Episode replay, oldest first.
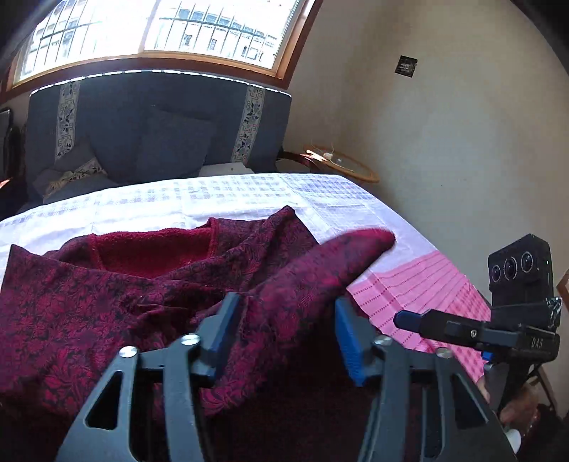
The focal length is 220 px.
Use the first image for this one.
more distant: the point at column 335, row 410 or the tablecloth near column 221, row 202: the tablecloth near column 221, row 202
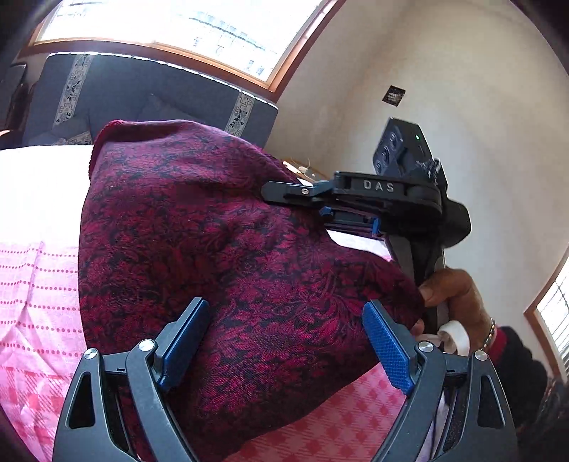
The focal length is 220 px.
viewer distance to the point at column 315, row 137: 1790 mm
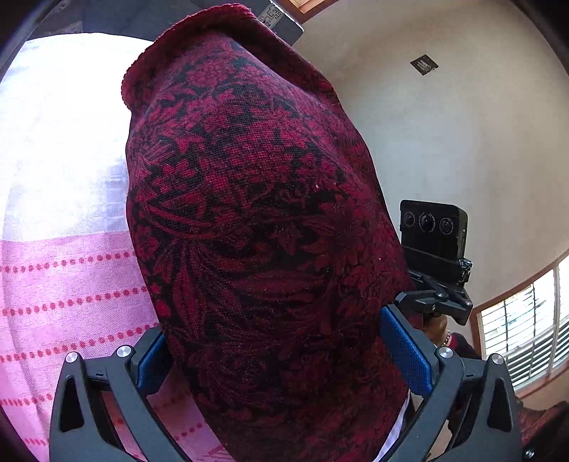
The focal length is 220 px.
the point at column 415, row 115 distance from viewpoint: 1211 mm
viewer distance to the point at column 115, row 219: 96 mm
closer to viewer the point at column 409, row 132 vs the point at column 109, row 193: the point at column 109, row 193
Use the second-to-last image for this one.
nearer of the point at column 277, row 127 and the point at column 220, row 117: the point at column 220, row 117
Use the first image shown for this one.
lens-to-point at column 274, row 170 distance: 1387 mm
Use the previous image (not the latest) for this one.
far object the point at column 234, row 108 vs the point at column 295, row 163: the point at column 295, row 163
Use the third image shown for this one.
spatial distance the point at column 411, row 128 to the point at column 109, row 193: 1744 mm
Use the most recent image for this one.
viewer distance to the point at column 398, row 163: 1387 mm
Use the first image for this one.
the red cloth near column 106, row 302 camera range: 148 mm
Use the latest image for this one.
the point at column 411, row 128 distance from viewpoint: 1256 mm
